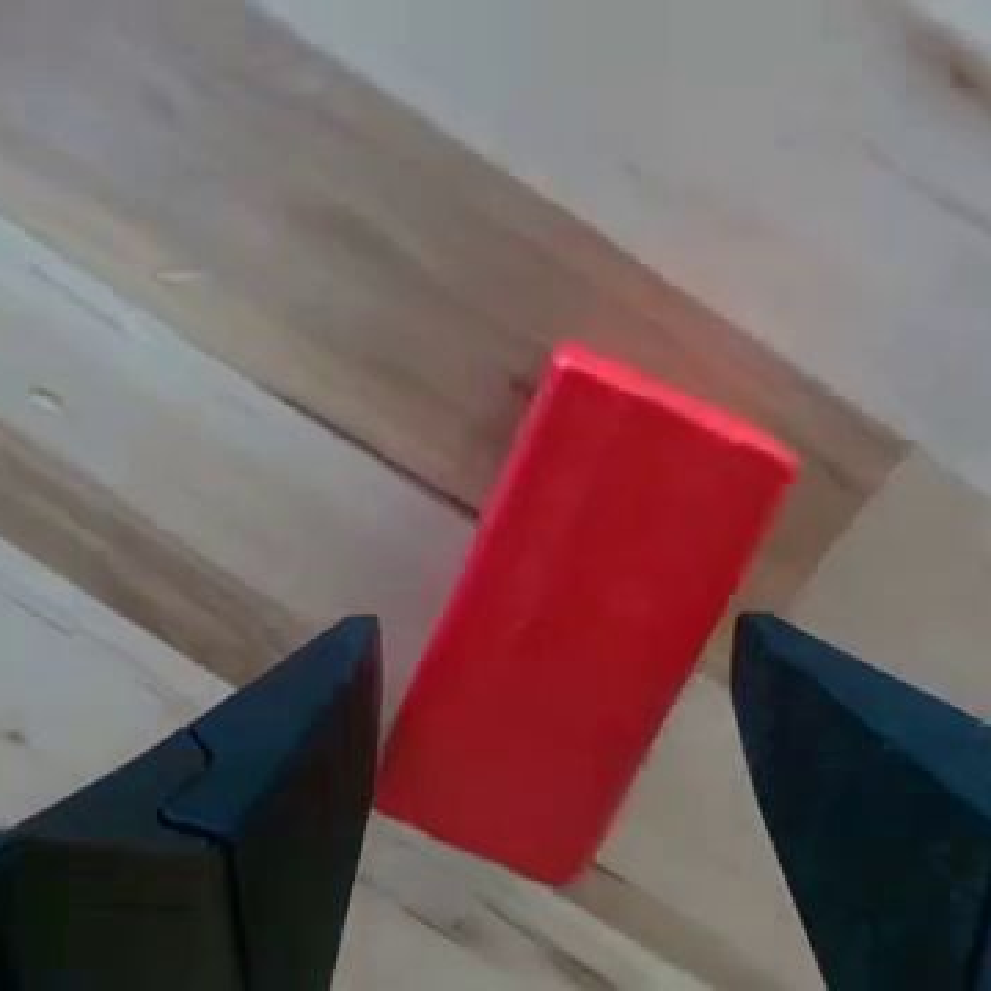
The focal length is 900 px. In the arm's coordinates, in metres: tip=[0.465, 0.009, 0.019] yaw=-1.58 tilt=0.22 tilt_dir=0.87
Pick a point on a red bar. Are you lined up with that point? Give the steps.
Red bar: at (590, 606)
Where the gripper would land: (567, 650)
Gap right in the picture ~ 0.003 m
Gap up in the picture ~ 0.008 m
Picture right, in the arm's axes = (cos(yaw), sin(yaw)) = (cos(-1.58), sin(-1.58)) = (-0.009, -1.000)
Picture up, in the arm's axes = (-sin(yaw), cos(yaw)) = (1.000, -0.009)
Move = gap right * picture right + gap up * picture up = 0.003 * (-0.009, -1.000) + 0.008 * (1.000, -0.009) = (0.008, -0.003) m
Target = tip + move = (0.465, 0.009) + (0.008, -0.003) = (0.473, 0.006) m
Length of the move = sqrt(0.008**2 + (-0.003)**2) = 0.009 m
Lined up (within 0.02 m)? 0.009 < 0.02, so yes
